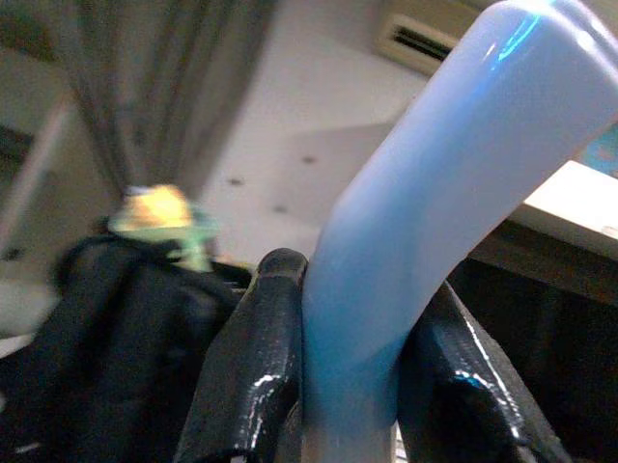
- how far is the pale blue dustpan handle at (424, 203) from the spot at pixel (371, 193) in real life
- 0.9 centimetres
- Tell me if the spot at pixel (394, 340) is nearer to the camera than 3 centimetres.
1. Yes
2. No
- 2.
- Depth of the spot at pixel (439, 355) from the viewer?
1. 3.1 centimetres
2. 1.6 centimetres
3. 5.9 centimetres
- 3.
